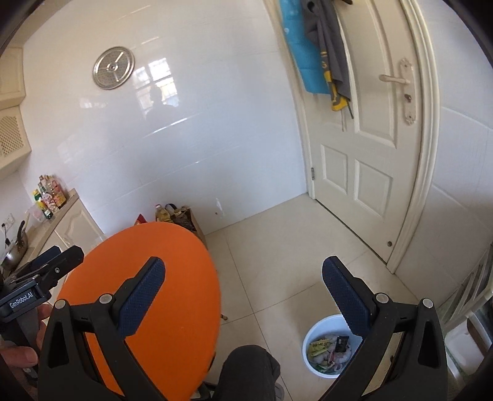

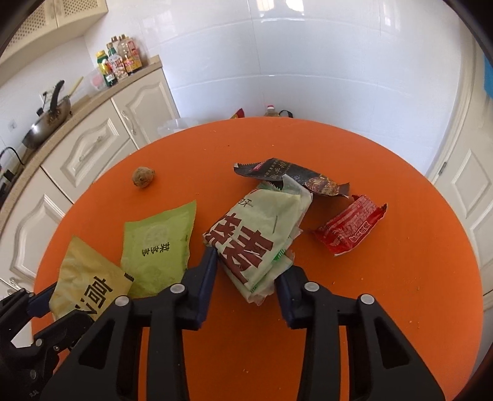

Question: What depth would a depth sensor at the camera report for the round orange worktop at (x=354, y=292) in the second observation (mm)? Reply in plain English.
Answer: Looking through the camera, the round orange worktop at (x=354, y=292) in the second observation is about 98 mm away.

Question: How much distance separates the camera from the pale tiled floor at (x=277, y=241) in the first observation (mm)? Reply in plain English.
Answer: The pale tiled floor at (x=277, y=241) in the first observation sits 1282 mm from the camera.

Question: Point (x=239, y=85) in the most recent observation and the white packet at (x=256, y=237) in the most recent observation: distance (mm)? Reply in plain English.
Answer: The distance separating point (x=239, y=85) in the most recent observation and the white packet at (x=256, y=237) in the most recent observation is roughly 971 mm.

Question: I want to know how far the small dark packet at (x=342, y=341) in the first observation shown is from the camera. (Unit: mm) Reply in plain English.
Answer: Judging by eye, the small dark packet at (x=342, y=341) in the first observation shown is 574 mm from the camera.

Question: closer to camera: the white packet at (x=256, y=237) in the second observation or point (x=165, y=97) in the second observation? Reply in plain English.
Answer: Of the white packet at (x=256, y=237) in the second observation and point (x=165, y=97) in the second observation, the shallower in depth is the white packet at (x=256, y=237) in the second observation.

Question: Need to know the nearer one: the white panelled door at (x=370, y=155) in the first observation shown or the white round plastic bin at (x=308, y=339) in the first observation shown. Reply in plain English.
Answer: Comparing the white panelled door at (x=370, y=155) in the first observation shown with the white round plastic bin at (x=308, y=339) in the first observation shown, the nearer to the camera is the white round plastic bin.

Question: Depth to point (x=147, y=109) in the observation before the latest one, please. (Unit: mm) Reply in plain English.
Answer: Relative to the camera, point (x=147, y=109) in the observation before the latest one sits at a depth of 960 mm.

